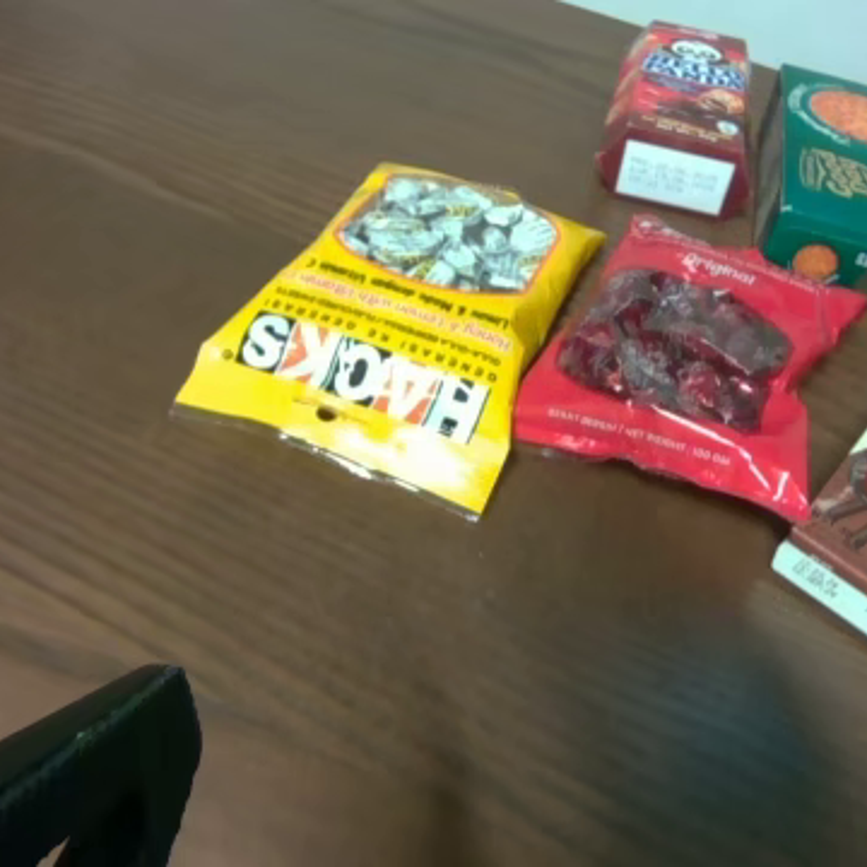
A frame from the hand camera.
Determine whether the yellow packet at (379,348) lies to the right or left of the gripper in image coordinates. Return JSON.
=> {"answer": "left"}
Would the red snack packet at (656,388) be close enough for the gripper if its fingertips can move just 10 cm? Return JSON.
=> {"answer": false}
left or right: which way does the teal biscuit box at (848,208) go to reach the yellow packet at (379,348)? Return JSON.
=> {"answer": "left"}
The yellow packet at (379,348) doesn't move. Which direction in the frame, up or down, does the teal biscuit box at (848,208) have to travel to reach it? Return JSON.
=> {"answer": "down"}
Does the gripper overshoot the teal biscuit box at (848,208) with its fingertips when it advances 10 cm in its pointing direction? Return JSON.
=> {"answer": false}
i'm wondering: would 30 cm forward take the fingertips past the yellow packet at (379,348)? Return JSON.
=> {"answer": true}
